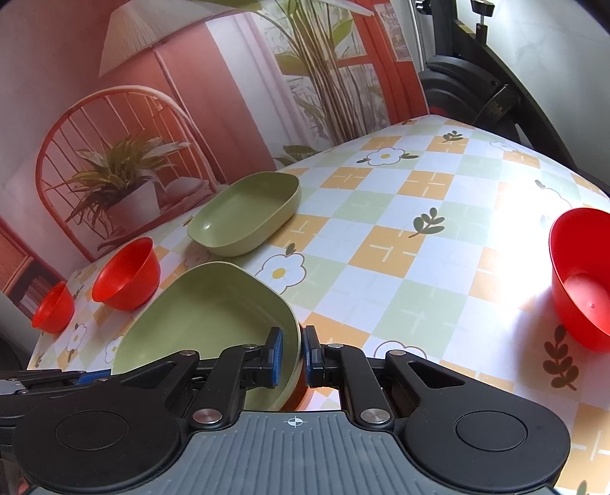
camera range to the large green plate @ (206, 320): 195 mm
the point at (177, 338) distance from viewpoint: 190 mm
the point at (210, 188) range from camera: 610 mm
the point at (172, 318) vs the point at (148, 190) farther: the point at (148, 190)
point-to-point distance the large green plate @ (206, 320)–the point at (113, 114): 509 mm
